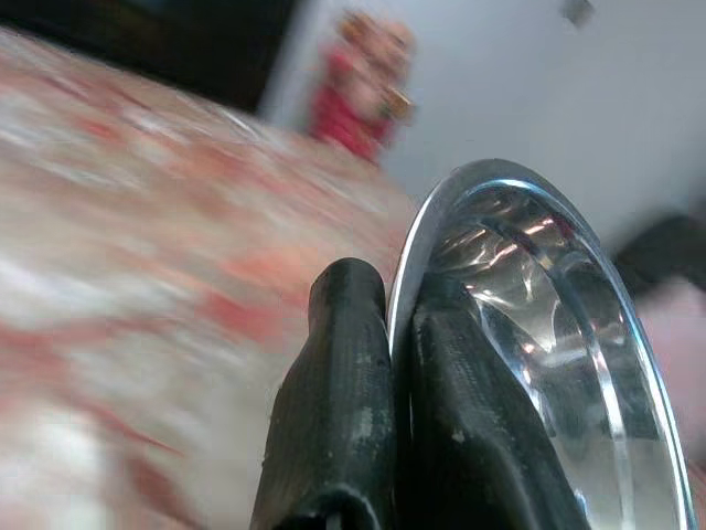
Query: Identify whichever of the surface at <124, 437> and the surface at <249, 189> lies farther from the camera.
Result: the surface at <249, 189>
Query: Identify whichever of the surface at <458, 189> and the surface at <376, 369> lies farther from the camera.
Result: the surface at <458, 189>
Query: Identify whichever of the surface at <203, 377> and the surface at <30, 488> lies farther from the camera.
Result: the surface at <203, 377>
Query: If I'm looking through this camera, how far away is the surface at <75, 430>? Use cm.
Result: approximately 19.4 cm
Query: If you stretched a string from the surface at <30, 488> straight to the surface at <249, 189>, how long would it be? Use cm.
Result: approximately 37.1 cm
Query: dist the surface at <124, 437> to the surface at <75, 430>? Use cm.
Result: approximately 2.0 cm
